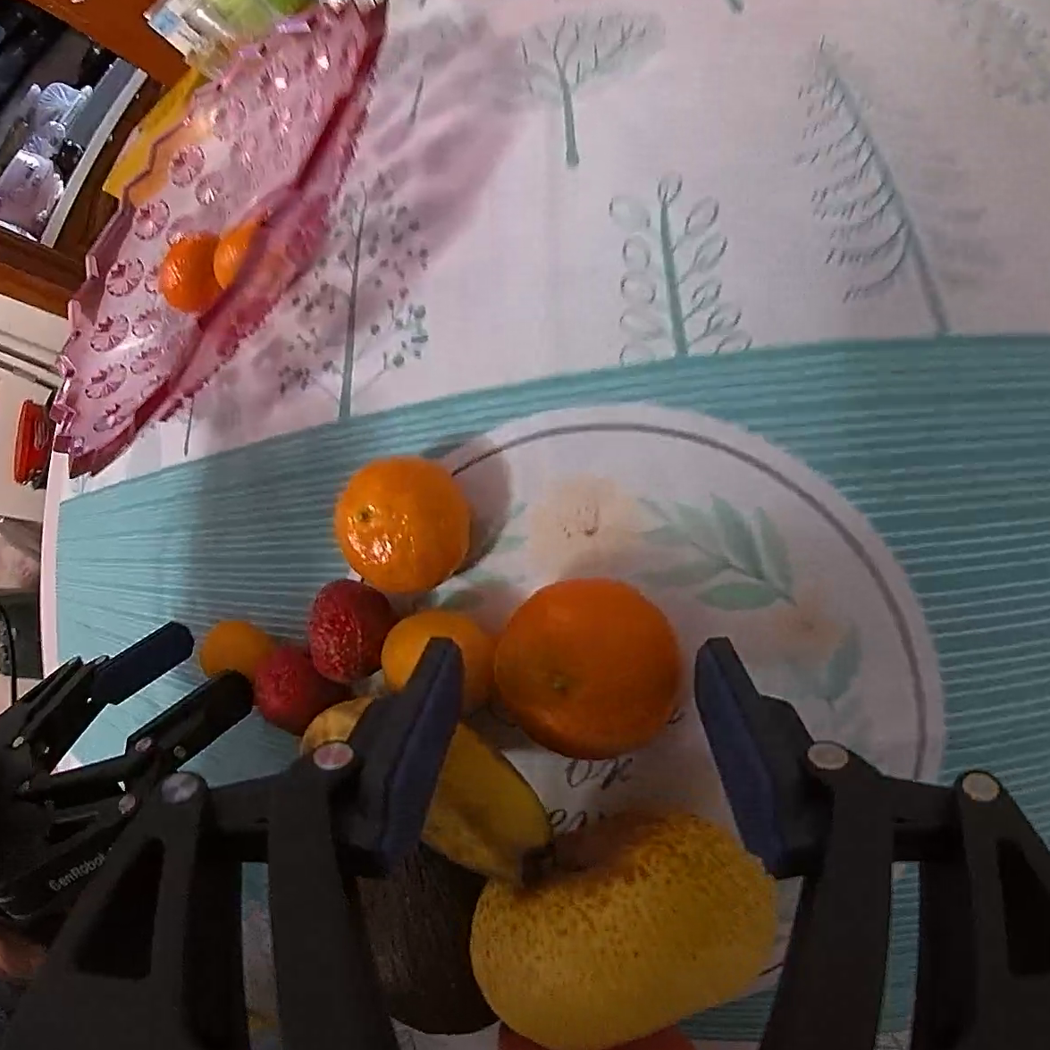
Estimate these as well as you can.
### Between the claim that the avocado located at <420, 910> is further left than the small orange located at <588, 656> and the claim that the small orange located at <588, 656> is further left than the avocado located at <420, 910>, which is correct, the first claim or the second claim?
the first claim

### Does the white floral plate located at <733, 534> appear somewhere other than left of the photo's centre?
yes

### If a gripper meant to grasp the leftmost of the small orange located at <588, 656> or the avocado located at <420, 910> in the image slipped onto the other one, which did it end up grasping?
the small orange

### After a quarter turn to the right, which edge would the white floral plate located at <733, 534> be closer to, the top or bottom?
bottom

